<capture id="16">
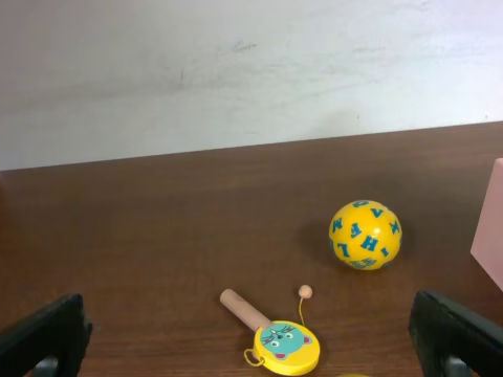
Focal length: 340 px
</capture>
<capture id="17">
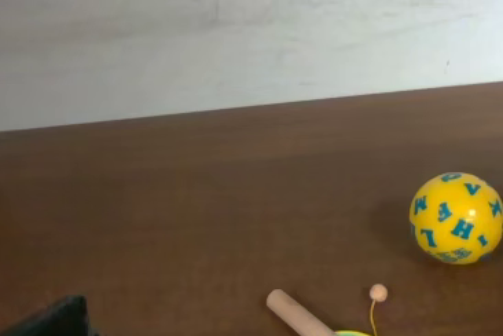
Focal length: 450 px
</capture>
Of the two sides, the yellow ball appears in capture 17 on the right.
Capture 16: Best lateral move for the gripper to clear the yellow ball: left.
